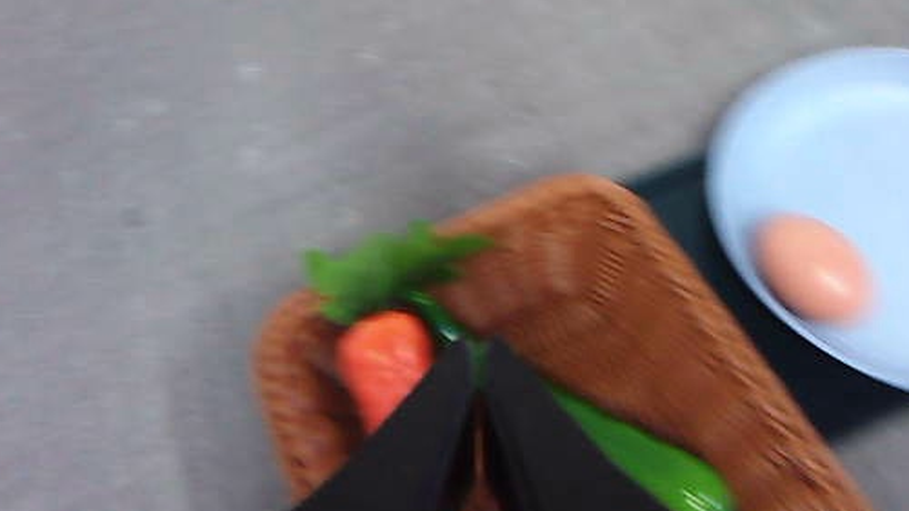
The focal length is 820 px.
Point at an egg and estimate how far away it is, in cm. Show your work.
Location: (815, 270)
Edges: (781, 301), (844, 238)
Size in the image = √((844 − 781)² + (301 − 238)²) = 89 px
Actual size ≈ 4.4 cm
Distance from the camera = focal length × actual size ÷ size in the image = 820 × 4.4 ÷ 89 = 40.5 cm
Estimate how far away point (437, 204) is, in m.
0.492
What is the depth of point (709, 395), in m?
0.370
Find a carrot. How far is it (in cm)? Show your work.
Location: (386, 350)
Edges: (346, 385), (432, 345)
Size in the image = √((432 − 346)² + (385 − 345)²) = 95 px
Actual size ≈ 4.1 cm
Distance from the camera = focal length × actual size ÷ size in the image = 820 × 4.1 ÷ 95 = 35.4 cm
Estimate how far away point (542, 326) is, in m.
0.434
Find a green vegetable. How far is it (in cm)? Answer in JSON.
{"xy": [660, 468], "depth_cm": 34.9}
